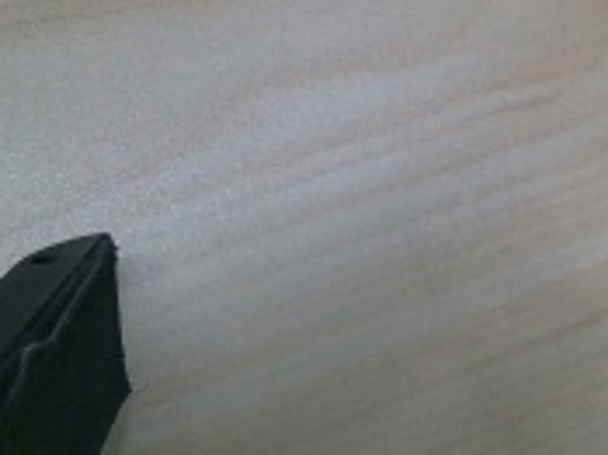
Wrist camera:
Question: How far does the surface at column 356, row 317 lie from the point of view of this shot?
Answer: about 0.117 m

Question: What's the z-distance of the surface at column 154, row 439 from the camera?
Answer: about 0.106 m

Question: How far is the surface at column 165, row 324 from where the picture was taken?
Answer: about 0.110 m

Question: what is distance of the surface at column 147, row 22 to the camera
Answer: about 0.118 m

Question: Give me the direct distance from the surface at column 585, row 293 to the surface at column 147, row 22.
Answer: about 0.085 m

Question: In this picture, how far from the camera is the surface at column 109, row 98?
Answer: about 0.114 m

